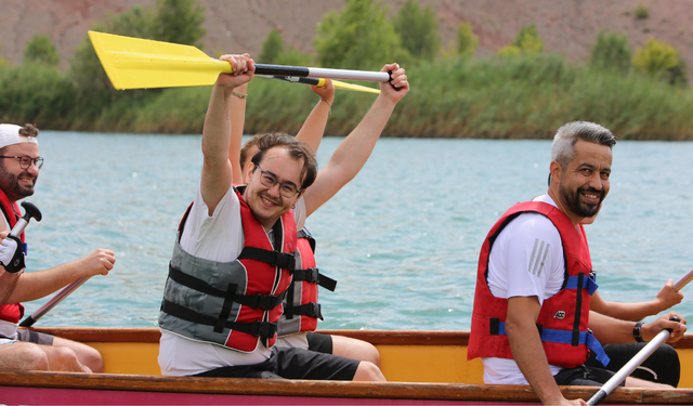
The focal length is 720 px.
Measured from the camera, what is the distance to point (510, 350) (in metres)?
2.47

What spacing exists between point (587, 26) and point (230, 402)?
274 ft

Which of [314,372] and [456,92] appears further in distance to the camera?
[456,92]

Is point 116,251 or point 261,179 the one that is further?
point 116,251

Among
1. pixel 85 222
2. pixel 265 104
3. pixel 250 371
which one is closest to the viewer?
pixel 250 371

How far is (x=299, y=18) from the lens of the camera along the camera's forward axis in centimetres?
7631

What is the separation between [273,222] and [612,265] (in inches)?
265

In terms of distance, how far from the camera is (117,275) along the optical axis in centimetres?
766

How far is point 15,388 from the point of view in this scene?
2744 millimetres

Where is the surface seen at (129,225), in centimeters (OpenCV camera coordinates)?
(-324, 34, 1081)

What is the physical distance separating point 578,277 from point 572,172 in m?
0.36

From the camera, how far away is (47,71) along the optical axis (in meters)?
34.5

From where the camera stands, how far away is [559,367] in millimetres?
2537

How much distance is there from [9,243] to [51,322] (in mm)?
3542

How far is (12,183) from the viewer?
3.08 m

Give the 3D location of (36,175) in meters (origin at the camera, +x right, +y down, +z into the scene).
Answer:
(-1.35, -0.12, 3.16)

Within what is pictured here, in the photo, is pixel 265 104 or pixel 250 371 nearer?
pixel 250 371

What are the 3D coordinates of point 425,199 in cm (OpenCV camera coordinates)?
(152, -6, 1405)

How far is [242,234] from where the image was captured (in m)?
2.38

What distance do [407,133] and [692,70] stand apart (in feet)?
189

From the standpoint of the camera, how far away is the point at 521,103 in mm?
26734

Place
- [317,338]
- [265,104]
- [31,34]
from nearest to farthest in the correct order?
[317,338] → [265,104] → [31,34]

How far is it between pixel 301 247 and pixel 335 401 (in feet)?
2.37
